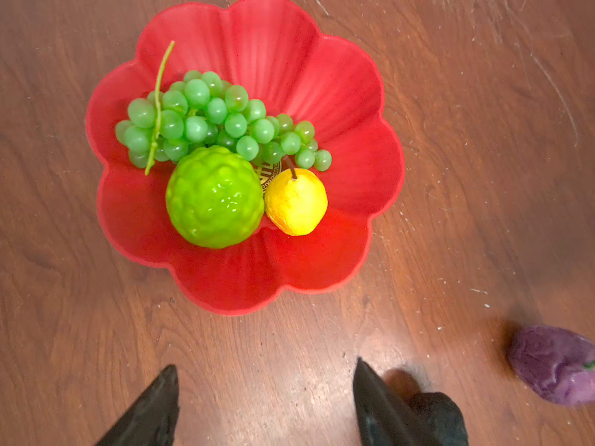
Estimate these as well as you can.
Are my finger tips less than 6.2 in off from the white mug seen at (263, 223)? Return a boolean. The camera can't see the white mug from here.
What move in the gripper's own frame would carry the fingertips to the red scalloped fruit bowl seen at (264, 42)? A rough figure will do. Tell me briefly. The fingertips need to go 0 in left, 5 in up and 9 in forward.
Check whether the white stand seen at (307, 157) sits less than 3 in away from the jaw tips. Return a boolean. I don't see any white stand in this image.
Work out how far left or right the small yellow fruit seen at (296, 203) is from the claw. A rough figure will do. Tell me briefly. 1 in right, approximately.
